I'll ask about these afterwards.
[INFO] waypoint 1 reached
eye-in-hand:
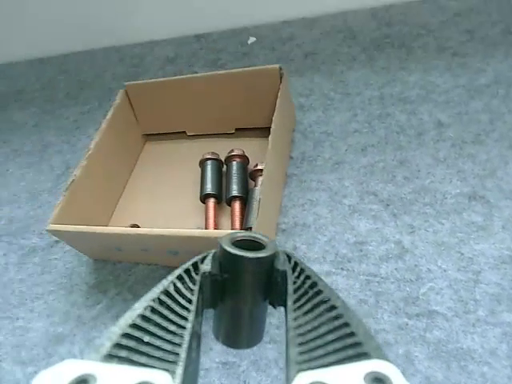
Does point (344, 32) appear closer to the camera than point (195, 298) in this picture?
No.
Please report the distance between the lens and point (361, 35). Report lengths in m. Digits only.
0.366
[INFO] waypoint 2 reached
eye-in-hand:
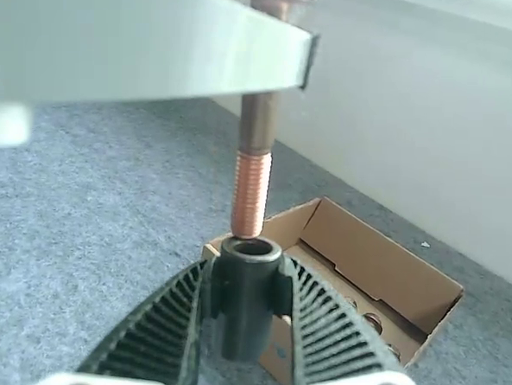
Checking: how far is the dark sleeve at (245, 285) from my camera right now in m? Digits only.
0.113
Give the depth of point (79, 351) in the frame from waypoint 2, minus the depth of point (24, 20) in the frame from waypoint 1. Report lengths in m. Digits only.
-0.238
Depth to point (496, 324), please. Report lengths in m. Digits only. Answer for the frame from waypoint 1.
0.192
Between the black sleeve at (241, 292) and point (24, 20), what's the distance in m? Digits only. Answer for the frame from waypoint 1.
0.567
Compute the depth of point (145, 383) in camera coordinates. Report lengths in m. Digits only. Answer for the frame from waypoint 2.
0.072
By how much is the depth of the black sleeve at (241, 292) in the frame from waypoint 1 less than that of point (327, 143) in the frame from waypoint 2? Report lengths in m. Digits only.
0.459
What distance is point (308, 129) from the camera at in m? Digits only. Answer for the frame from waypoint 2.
0.591
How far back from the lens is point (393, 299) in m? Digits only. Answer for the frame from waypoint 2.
0.340
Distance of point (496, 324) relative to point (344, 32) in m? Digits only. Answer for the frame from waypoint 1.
0.302
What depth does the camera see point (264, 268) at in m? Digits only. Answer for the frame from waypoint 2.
0.112
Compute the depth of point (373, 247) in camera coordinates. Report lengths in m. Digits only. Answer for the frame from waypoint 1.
0.235
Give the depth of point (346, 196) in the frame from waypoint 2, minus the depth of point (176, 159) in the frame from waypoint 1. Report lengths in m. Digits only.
0.194
